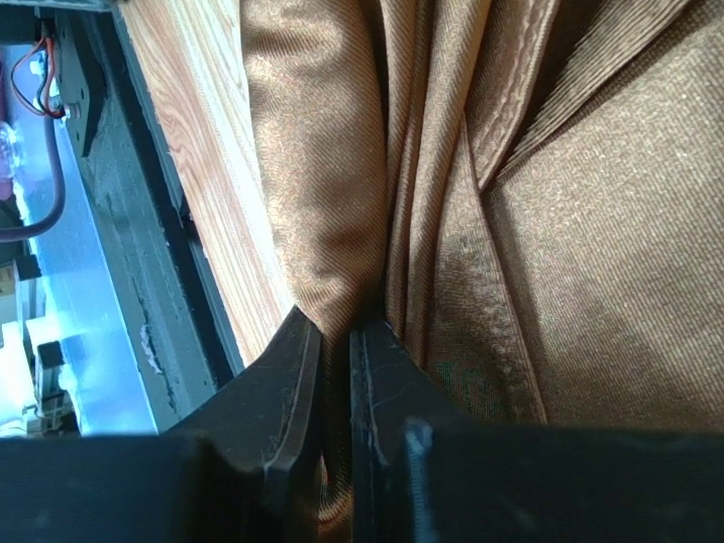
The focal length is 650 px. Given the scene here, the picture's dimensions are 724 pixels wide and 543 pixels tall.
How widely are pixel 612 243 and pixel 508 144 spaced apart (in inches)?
0.91

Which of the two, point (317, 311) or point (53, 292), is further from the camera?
point (53, 292)

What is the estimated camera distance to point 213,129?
8.69 inches

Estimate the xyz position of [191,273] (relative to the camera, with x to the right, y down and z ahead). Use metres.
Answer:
(-0.078, 0.000, 0.294)

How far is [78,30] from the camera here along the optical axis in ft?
1.077

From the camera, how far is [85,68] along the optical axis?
12.65 inches

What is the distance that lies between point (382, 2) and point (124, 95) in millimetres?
241

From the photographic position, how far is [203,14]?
0.675 feet

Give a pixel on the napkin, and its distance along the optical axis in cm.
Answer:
(685, 257), 8.9 cm

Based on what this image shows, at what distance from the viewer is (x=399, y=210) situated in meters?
0.125

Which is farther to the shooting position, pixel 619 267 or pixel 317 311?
pixel 317 311

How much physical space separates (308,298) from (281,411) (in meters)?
0.044

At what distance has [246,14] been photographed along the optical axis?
12.4cm

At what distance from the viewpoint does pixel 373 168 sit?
0.403 ft

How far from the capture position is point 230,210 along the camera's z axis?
224mm

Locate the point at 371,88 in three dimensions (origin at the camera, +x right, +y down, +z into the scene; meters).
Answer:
(0.002, -0.034, 0.119)

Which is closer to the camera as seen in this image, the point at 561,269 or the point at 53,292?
the point at 561,269
